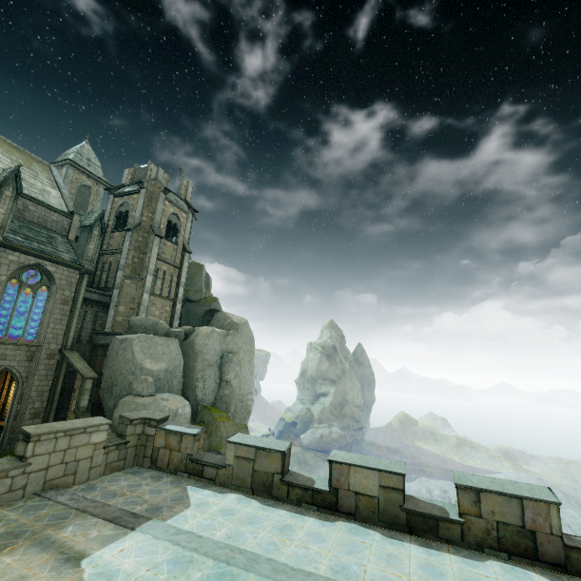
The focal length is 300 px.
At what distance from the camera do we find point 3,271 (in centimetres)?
1924

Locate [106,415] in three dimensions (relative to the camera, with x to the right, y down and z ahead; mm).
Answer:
(-13201, 8929, 21833)

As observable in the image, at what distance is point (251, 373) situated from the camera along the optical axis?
31.0 metres

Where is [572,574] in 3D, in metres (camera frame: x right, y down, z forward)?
(6.66, 6.71, 7.26)

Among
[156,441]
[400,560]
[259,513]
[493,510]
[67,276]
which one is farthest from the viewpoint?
[67,276]

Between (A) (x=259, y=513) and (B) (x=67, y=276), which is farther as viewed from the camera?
(B) (x=67, y=276)

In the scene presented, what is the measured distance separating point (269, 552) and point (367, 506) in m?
3.33

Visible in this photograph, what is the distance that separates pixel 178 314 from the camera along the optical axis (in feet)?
98.9

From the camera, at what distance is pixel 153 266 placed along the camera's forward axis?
2733cm

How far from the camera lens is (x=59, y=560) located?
627 centimetres

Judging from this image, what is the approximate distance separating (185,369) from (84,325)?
341 inches

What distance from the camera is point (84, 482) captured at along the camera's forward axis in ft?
34.0

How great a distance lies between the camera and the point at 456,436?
77.5 meters

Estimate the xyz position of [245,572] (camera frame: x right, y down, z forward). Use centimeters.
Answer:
(-92, 582, 632)

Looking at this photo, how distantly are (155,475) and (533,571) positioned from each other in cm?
1155

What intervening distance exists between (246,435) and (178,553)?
15.6ft

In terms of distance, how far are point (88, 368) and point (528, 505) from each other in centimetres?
2452

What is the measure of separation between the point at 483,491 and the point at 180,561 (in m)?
7.71

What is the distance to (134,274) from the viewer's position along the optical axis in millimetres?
26822

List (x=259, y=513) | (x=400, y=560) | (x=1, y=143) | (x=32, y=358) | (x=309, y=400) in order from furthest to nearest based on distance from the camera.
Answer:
(x=309, y=400)
(x=1, y=143)
(x=32, y=358)
(x=259, y=513)
(x=400, y=560)

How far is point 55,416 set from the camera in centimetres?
2189

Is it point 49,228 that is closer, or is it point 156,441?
point 156,441

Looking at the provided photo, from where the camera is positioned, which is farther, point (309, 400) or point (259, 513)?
point (309, 400)
